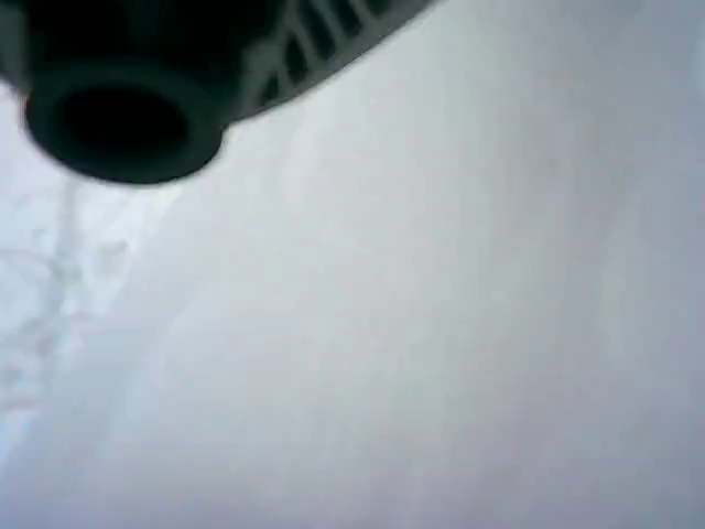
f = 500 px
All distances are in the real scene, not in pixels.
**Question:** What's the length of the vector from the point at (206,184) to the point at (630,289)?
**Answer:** 192 mm

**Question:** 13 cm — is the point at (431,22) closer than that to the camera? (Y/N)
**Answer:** N

